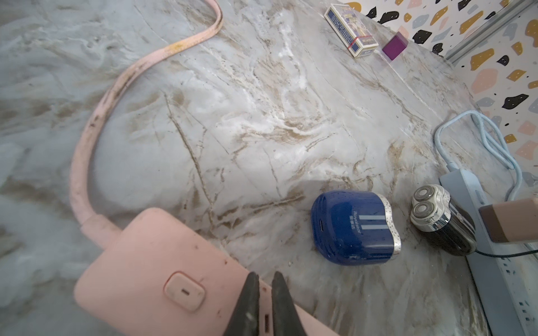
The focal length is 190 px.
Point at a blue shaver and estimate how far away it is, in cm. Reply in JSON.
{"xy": [356, 233], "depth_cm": 13.3}
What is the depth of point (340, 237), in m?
0.132
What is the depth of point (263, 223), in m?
0.141
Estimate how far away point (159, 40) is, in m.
0.160
